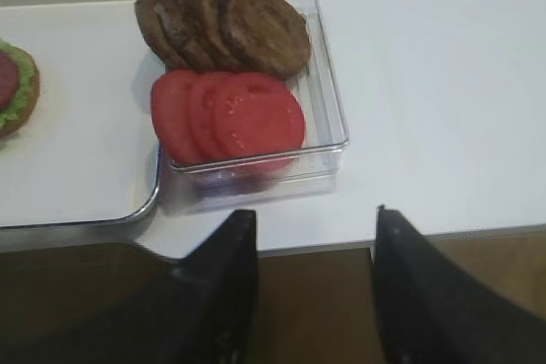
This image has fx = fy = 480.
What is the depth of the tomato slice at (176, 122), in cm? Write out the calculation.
True size ≈ 6.9 cm
Opposite edges: (173, 72), (179, 162)
Size in the image = √((179 - 173)² + (162 - 72)²) = 90 px
Distance = focal length · true size / size in the image = 480 · 6.9 / 90 = 36.8 cm
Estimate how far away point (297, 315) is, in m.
1.167
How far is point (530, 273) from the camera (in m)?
1.177
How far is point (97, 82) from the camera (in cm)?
43.3
